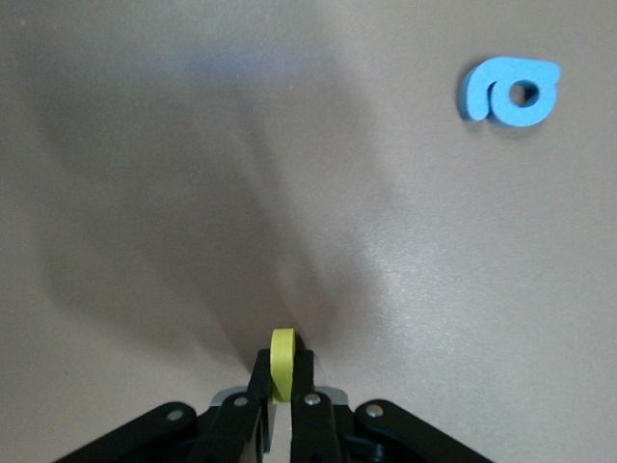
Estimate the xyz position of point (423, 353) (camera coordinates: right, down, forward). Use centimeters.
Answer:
(4.9, 5.2, 16.1)

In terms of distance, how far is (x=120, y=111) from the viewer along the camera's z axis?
0.470ft

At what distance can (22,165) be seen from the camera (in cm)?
14.6

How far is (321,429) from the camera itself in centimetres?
9.8

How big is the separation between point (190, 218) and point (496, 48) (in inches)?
5.37

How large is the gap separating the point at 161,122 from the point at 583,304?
0.626ft

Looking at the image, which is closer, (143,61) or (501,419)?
(143,61)

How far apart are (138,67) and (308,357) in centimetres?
13.1

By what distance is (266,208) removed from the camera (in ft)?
0.49

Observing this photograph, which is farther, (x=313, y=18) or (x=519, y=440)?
(x=519, y=440)

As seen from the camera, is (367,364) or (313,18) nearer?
(313,18)

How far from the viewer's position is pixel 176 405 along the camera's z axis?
112mm

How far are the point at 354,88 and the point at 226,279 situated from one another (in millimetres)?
92

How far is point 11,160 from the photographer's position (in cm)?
14.5

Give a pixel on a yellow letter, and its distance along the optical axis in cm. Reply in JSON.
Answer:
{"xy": [282, 372], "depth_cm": 14.2}

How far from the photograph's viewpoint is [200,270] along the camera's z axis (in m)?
0.15

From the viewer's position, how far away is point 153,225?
15.0cm

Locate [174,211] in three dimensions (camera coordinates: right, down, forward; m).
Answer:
(-0.055, -0.009, 0.150)
